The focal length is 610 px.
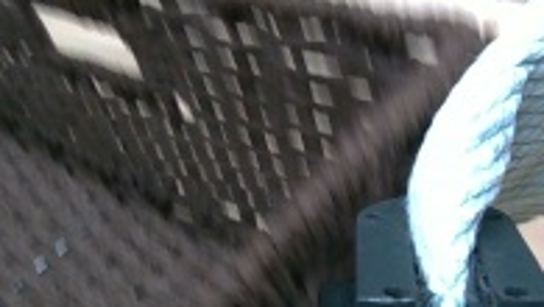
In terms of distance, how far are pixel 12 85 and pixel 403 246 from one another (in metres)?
0.339

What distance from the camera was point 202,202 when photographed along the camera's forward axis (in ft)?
0.955

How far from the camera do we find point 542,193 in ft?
0.456

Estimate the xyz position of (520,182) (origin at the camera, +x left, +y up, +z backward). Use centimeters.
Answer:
(-5.7, -0.6, -13.2)

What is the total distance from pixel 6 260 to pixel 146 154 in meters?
0.083

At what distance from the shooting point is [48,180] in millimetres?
355

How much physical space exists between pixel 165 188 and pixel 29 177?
0.097 metres

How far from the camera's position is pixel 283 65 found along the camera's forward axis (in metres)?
0.215

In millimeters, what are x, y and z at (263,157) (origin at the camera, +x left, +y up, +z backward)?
(2, -2, -246)

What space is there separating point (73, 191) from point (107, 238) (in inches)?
1.92

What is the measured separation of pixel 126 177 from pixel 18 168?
0.078m

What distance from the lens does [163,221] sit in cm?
30.5

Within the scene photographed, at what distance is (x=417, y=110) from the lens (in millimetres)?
148

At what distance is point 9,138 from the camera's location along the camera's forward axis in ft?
1.310

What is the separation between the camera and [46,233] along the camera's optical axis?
31.9 centimetres

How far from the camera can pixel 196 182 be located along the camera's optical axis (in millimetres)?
289

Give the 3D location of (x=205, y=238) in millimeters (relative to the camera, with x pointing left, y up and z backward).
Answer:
(30, -40, -289)
